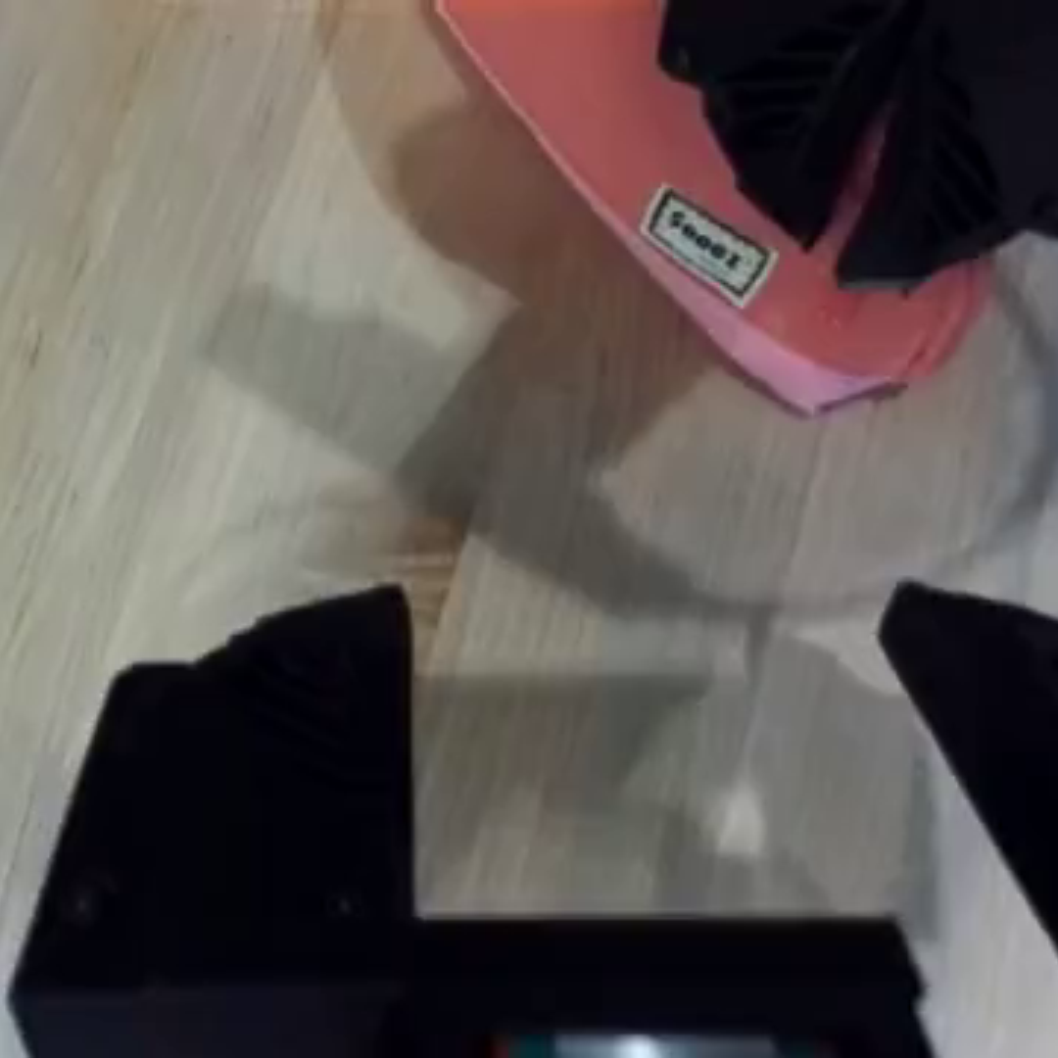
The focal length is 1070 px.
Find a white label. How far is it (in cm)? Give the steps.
Location: (724, 260)
Edge pixels: (648, 213), (763, 284)
Apparent span = √((763 - 648)² + (284 - 213)²) = 135 px
Actual span ≈ 3.6 cm
Depth = focal length · actual span / apparent span = 1070 · 3.6 / 135 = 28.5 cm
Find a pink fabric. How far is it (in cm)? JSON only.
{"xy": [830, 342], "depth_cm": 28.5}
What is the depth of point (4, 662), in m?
0.315
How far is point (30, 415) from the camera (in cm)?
33.0
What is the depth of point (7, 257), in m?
0.342
